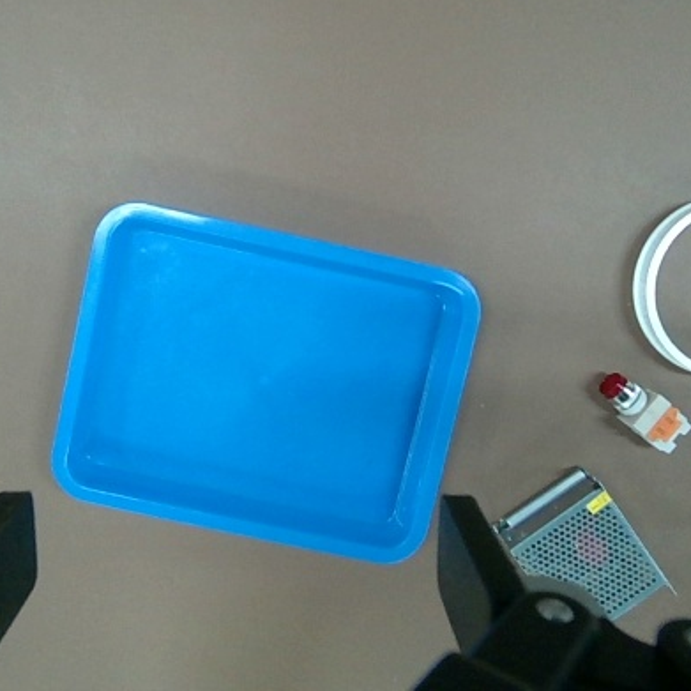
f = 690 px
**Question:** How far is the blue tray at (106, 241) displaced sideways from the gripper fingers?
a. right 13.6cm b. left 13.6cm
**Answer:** b

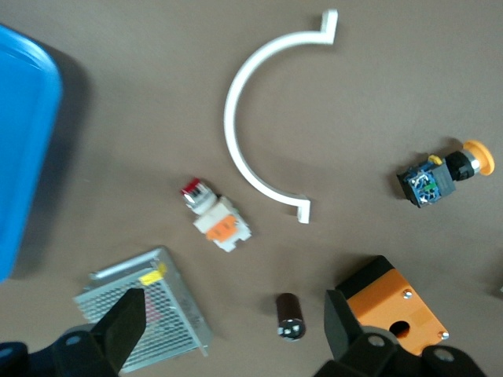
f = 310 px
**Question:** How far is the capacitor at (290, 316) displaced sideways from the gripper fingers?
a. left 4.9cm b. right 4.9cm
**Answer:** b

